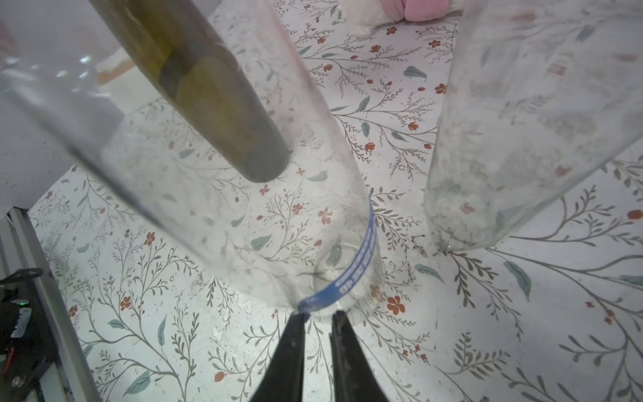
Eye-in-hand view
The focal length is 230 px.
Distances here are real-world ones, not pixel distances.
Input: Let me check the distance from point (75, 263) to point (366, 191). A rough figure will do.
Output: 0.45 metres.
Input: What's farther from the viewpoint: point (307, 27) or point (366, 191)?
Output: Point (307, 27).
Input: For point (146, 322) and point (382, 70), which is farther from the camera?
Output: Point (382, 70).
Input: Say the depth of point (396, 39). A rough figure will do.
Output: 0.34 metres.
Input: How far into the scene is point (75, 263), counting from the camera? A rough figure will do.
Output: 0.34 metres.
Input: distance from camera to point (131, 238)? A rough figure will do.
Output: 0.33 metres.
